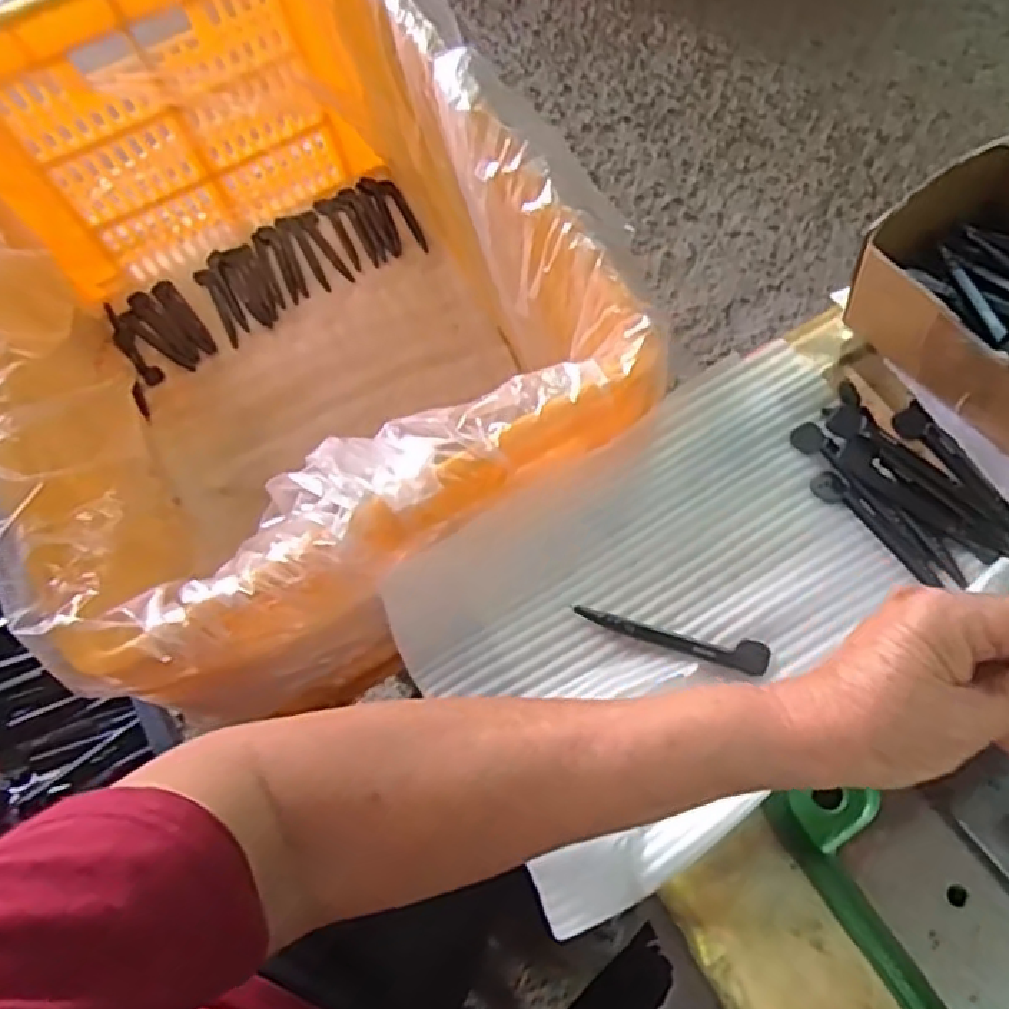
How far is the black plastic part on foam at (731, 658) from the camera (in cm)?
43.9
